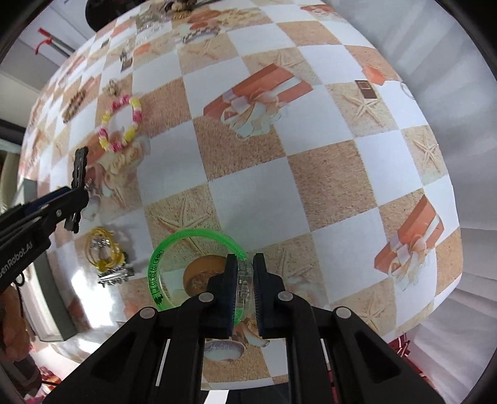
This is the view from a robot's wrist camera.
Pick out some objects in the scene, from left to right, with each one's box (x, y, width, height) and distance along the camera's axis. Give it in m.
1. small brown square: [95, 74, 38, 53], 0.175 m
2. pink yellow beaded bracelet: [98, 95, 45, 57], 0.160 m
3. small brown square: [139, 78, 52, 60], 0.162 m
4. small brown square: [145, 184, 82, 86], 0.154 m
5. small brown square: [178, 33, 60, 42], 0.163 m
6. small brown square: [193, 117, 92, 64], 0.154 m
7. small brown square: [203, 344, 68, 39], 0.137 m
8. small brown square: [242, 48, 79, 37], 0.150 m
9. small brown square: [262, 234, 67, 74], 0.144 m
10. small brown square: [288, 140, 88, 91], 0.143 m
11. small brown square: [326, 82, 72, 54], 0.140 m
12. small brown square: [332, 278, 64, 58], 0.128 m
13. small brown square: [379, 189, 45, 51], 0.133 m

